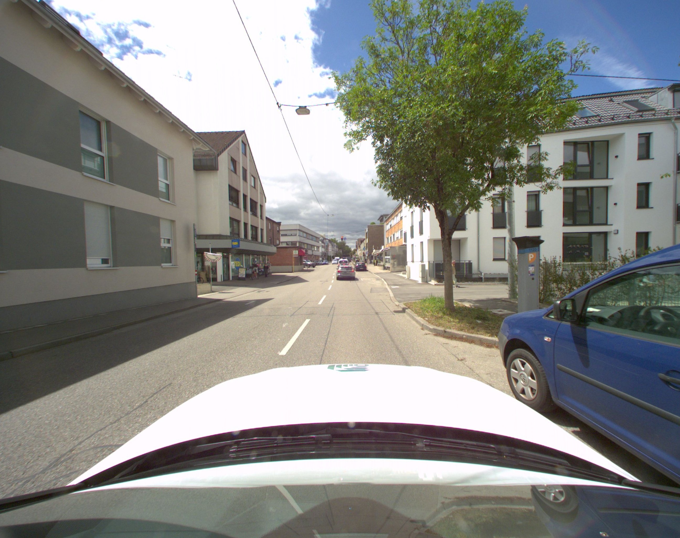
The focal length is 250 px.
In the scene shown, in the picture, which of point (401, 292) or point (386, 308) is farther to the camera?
point (401, 292)

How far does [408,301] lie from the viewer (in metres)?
9.73

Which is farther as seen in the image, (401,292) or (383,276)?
(383,276)

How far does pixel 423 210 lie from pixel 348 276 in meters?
17.5

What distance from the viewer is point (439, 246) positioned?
19.2 meters

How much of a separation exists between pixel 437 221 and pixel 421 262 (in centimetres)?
1321

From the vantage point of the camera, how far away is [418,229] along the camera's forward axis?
69.4 feet

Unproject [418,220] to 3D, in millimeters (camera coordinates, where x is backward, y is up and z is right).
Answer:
(-21097, 3879, 6141)

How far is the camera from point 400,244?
40.0 meters

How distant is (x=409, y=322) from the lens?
22.6 feet

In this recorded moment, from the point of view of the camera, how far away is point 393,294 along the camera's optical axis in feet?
44.2

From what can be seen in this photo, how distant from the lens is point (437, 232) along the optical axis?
59.8 feet

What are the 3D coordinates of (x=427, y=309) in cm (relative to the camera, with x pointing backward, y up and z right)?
(-782, -128, 255)

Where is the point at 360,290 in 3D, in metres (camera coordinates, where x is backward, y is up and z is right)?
(-15.57, -1.41, 0.96)

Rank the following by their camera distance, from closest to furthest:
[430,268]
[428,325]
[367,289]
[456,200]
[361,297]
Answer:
1. [456,200]
2. [428,325]
3. [361,297]
4. [367,289]
5. [430,268]

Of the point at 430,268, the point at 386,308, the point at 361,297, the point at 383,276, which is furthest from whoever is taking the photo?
the point at 383,276

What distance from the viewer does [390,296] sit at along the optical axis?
12118mm

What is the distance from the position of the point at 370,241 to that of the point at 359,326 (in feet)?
218

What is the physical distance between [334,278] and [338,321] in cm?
2026

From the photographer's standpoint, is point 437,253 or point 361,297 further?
point 437,253

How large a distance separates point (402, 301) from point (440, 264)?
349 inches

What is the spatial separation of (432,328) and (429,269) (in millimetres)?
13946

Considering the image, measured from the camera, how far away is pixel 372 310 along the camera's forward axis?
8584mm
